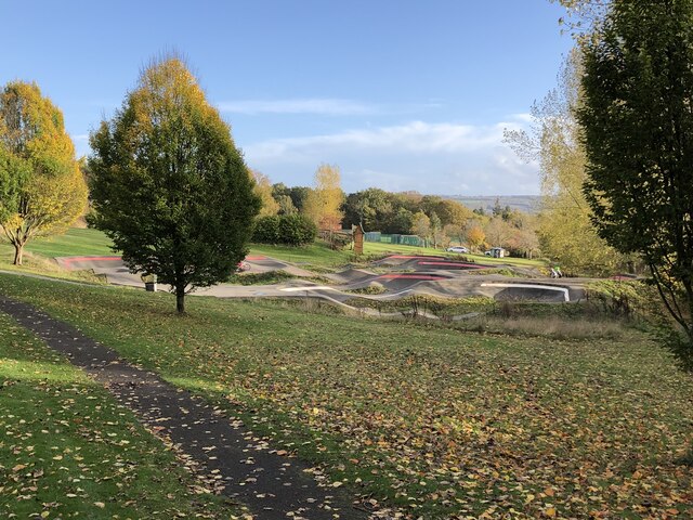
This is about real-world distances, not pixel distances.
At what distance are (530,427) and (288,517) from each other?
17.9 feet

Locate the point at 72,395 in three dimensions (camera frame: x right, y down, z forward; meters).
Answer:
(-5.07, 2.51, 9.38)

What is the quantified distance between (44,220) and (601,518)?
32642 millimetres

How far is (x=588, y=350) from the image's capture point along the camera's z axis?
19.5 m

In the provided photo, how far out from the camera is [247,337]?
17.3 metres

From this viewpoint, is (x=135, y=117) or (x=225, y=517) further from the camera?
(x=135, y=117)

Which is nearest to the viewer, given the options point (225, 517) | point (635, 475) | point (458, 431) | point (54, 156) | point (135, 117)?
point (225, 517)

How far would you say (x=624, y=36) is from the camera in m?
6.81

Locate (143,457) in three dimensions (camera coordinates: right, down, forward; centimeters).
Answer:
(-281, 273, 701)

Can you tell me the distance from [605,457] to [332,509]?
4.66 metres

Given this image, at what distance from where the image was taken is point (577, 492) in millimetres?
6371

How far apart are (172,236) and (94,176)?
4.06 m

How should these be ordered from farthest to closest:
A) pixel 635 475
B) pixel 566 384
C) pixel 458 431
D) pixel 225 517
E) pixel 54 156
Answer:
pixel 54 156, pixel 566 384, pixel 458 431, pixel 635 475, pixel 225 517

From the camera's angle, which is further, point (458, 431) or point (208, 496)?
point (458, 431)

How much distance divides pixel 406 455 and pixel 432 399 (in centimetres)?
355

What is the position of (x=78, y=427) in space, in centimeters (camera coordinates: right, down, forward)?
(-415, 259, 786)

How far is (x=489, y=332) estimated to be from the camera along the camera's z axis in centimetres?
2348

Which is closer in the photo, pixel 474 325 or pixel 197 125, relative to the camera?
pixel 197 125

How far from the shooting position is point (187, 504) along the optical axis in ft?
18.9

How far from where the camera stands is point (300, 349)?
15883 mm

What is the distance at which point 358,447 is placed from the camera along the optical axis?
7.74 meters

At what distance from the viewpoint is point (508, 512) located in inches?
224

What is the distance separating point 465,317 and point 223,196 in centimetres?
1594
